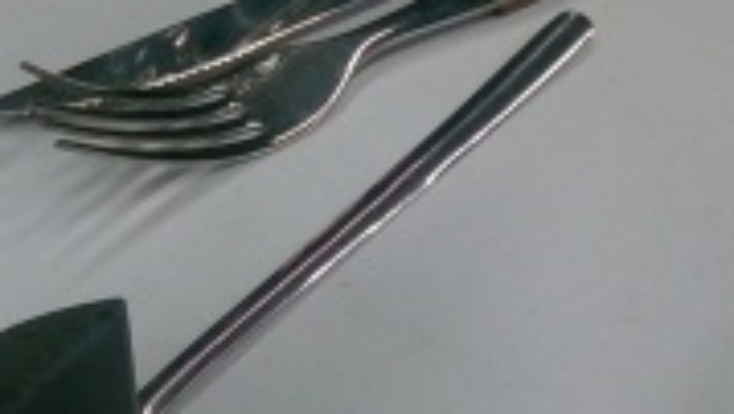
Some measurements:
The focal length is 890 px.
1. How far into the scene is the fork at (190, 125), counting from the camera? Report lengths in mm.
176 millimeters
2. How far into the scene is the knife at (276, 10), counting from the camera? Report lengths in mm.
196 millimeters
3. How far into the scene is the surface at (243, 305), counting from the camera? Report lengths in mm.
150 millimeters
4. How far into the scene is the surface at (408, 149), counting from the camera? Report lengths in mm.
177 millimeters
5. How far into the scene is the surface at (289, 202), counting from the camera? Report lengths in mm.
167 millimeters
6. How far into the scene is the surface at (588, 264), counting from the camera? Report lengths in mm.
160 millimeters
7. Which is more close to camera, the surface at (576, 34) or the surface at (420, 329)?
the surface at (420, 329)
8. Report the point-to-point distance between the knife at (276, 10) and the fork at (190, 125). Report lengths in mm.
36 millimeters
